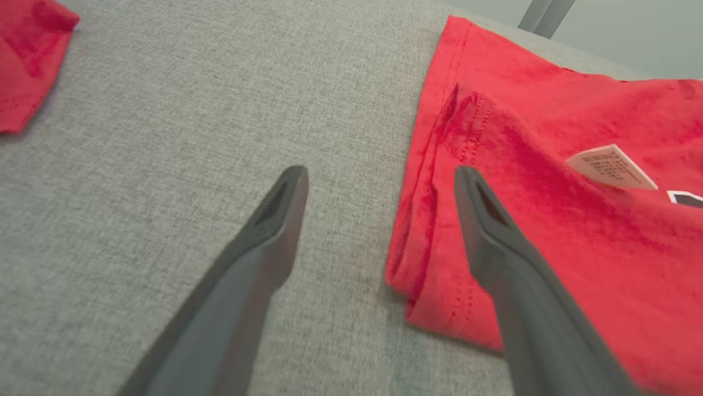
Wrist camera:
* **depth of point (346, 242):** 5.5 in
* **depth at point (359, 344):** 4.8 in
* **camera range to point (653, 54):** 23.2 in
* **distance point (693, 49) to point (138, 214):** 33.1 in
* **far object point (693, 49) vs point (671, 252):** Point (693, 49)
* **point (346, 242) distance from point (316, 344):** 1.4 in
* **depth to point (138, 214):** 5.2 in
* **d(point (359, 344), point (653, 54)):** 30.3 in
